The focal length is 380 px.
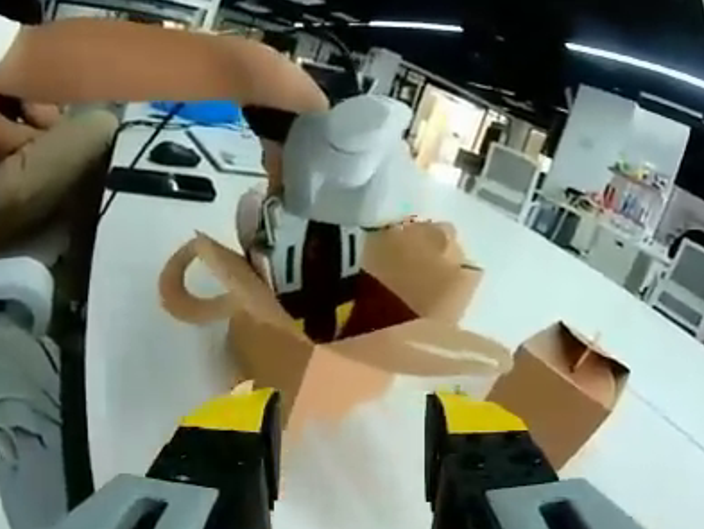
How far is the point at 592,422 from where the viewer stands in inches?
8.73

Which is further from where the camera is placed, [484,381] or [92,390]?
[484,381]

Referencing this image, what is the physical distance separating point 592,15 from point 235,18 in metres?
5.156

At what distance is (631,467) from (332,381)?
1.069 ft

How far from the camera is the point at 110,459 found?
0.162 m

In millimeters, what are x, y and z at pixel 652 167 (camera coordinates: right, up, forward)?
(3055, 863, 2833)

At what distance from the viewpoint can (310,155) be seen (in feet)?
0.650

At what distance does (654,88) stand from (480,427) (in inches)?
214.53

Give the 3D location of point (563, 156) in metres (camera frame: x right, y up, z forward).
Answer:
(2.949, 1.413, 4.505)

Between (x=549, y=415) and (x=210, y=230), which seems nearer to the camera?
(x=549, y=415)

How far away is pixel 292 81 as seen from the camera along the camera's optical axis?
23.1 cm

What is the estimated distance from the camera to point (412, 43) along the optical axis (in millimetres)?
4844

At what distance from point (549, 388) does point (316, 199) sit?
8.67 inches

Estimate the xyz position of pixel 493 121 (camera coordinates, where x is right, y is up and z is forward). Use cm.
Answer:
(206.9, 203.5, 492.4)

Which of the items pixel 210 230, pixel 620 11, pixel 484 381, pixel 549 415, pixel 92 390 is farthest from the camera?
pixel 620 11

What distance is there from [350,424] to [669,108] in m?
5.522

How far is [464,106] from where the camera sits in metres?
4.993

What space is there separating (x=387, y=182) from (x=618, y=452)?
366 millimetres

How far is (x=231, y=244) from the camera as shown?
0.438 m

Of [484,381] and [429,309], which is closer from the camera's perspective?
[429,309]

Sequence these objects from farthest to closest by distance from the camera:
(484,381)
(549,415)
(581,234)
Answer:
(581,234)
(484,381)
(549,415)

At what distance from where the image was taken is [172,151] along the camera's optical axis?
0.602 metres

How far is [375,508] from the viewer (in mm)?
200
